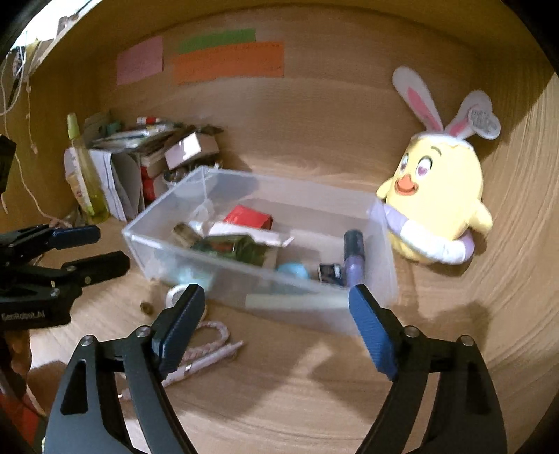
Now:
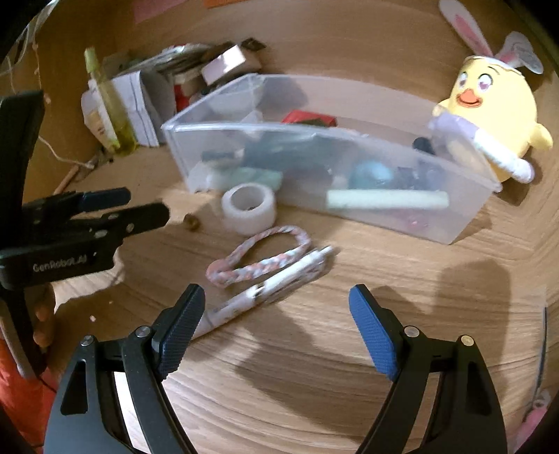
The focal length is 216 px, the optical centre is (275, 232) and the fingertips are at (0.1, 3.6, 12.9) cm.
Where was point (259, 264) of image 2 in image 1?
[187, 351]
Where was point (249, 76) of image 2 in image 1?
[202, 169]
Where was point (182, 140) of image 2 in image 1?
[138, 244]
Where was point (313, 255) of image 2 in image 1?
[228, 347]
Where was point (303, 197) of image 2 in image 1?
[229, 296]
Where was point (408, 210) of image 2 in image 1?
[314, 312]
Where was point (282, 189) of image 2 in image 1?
[213, 288]
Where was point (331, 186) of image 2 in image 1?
[253, 287]
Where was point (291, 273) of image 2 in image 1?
[210, 358]
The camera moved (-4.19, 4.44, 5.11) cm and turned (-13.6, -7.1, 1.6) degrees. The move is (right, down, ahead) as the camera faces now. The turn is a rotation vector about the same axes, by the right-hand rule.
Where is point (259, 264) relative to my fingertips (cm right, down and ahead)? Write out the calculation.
In image 1: (187, 351)
Lens distortion: too large to triangulate
Estimated depth ≈ 12.9 cm
Right of the camera = (x - centre x) × depth / focal length = (259 - 275) × 12.9 / 216 = -1.0 cm
Down from the camera = (y - centre y) × depth / focal length = (264 - 232) × 12.9 / 216 = 1.9 cm
Offset = (right, down, depth) - fingertips = (-1.0, 1.9, 12.9) - (0.1, 3.6, 12.9) = (-1.1, -1.7, 0.0) cm
Is that point where the fingertips would close? maybe
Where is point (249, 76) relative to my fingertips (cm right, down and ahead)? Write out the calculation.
In image 1: (202, 169)
Lens distortion: too large to triangulate
Estimated depth ≈ 22.6 cm
Right of the camera ≈ -3.3 cm
Down from the camera ≈ -20.2 cm
Offset = (right, down, depth) - fingertips = (-3.3, -20.2, 22.6) - (0.1, 3.6, 12.9) = (-3.4, -23.8, 9.7) cm
Is that point where the fingertips would close? no
